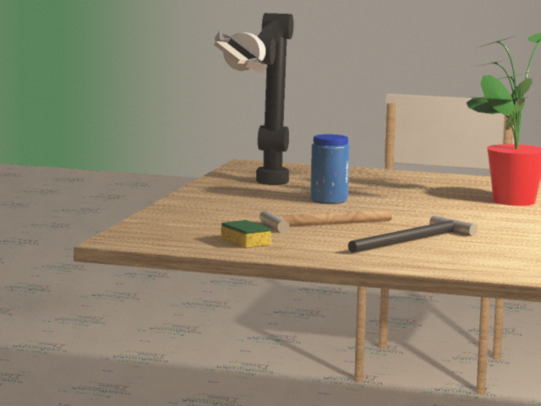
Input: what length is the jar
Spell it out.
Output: sixteen centimetres
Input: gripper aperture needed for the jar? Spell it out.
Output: nine centimetres
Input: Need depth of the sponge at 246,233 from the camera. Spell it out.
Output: three hundred twenty-two centimetres
